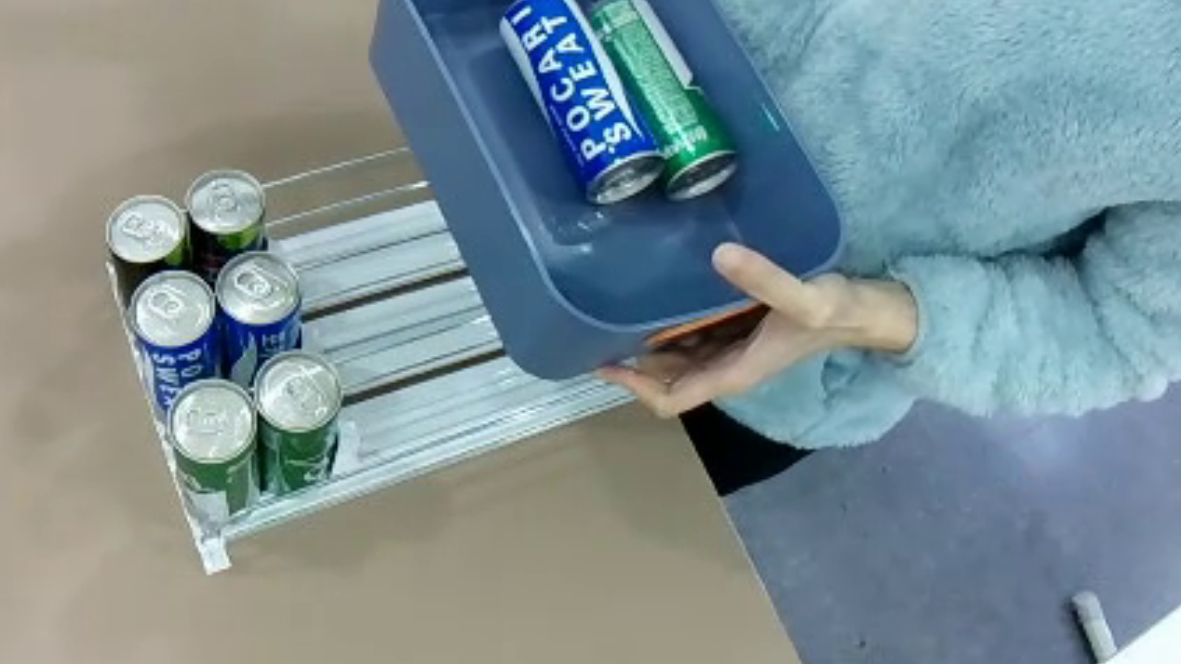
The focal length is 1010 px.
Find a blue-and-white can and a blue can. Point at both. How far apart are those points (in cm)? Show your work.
Blue-and-white can: pixel (258, 285), depth: about 58.9 cm
Blue can: pixel (612, 152), depth: about 55.7 cm
Offset in the image plane: about 22.4 cm
Depth offset = 58.9 - 55.7 = 3.2 cm
Straight-line distance = sqrt(offset in the image plane^2 + depth offset^2) = sqrt(22.4^2 + 3.2^2) = 22.6 cm
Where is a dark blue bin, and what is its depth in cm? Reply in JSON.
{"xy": [607, 280], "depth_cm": 58.0}
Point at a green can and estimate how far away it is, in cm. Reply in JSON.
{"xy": [699, 152], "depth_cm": 57.2}
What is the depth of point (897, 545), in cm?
185.5
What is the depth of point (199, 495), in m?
0.606
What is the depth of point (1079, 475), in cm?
203.4
